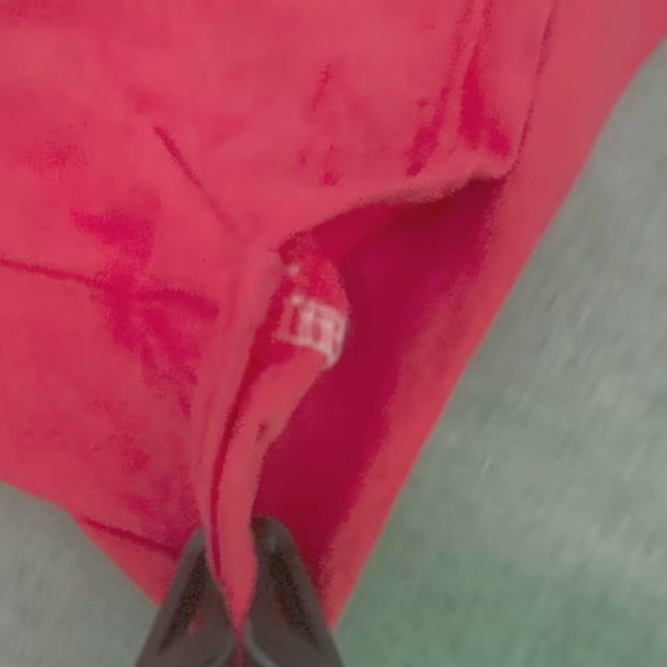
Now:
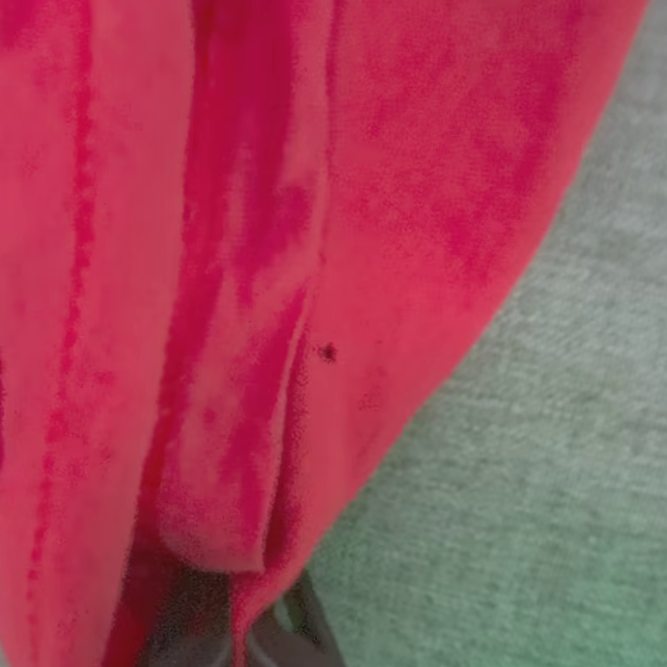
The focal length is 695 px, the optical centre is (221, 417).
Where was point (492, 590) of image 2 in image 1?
[503, 632]
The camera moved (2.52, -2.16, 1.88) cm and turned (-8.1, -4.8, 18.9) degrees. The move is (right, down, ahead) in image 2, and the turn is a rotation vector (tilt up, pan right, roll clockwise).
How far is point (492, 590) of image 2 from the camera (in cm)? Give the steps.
In image 1: (503, 632)
Lens distortion: small
Without the rotation = (503, 632) rotated by (8.1, 4.8, -18.9) degrees = (605, 424)
Shift in y = 424 - 590 = -166 px
Pixels from centre = 424 - 417 = 7 px
Depth = (focal length * move down - pixels from centre * move ahead) / shift = (695 * (-2.16) - 7 * 1.88) / (-166) = (-1501.2 - 13.16) / (-166) = -1514.36 / (-166) = 9.1 cm
